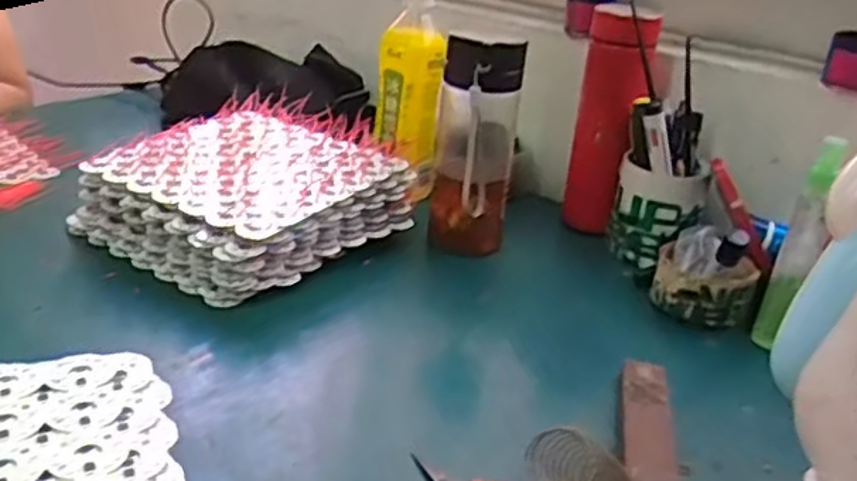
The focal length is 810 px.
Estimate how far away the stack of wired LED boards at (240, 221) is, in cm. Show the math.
Edges: (67, 230), (412, 173)
Real size: about 32.4 cm
Size in the image = sqrt((412 - 67)^2 + (230 - 173)^2) = 350 px
Distance from the camera = focal length * real size / size in the image = 810 * 32.4 / 350 = 75.0 cm
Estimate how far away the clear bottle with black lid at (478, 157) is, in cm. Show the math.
Edges: (488, 36), (461, 255)
Real size: about 20.0 cm
Size in the image = sqrt((488 - 461)^2 + (255 - 36)^2) = 221 px
Distance from the camera = focal length * real size / size in the image = 810 * 20.0 / 221 = 73.3 cm
